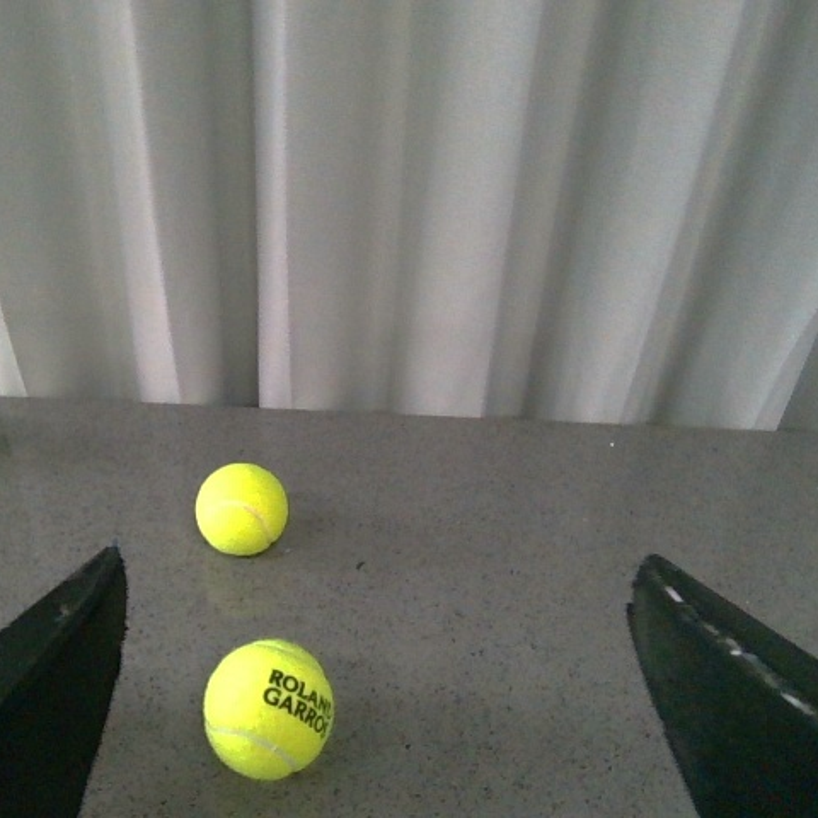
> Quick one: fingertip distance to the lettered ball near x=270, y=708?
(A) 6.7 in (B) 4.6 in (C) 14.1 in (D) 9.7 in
(D) 9.7 in
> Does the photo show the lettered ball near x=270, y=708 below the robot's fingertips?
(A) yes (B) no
(A) yes
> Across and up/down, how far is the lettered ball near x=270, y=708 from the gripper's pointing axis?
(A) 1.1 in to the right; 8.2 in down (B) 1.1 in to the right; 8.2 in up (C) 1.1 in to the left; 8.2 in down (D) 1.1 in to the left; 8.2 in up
(C) 1.1 in to the left; 8.2 in down
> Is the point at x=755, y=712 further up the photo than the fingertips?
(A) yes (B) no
(B) no
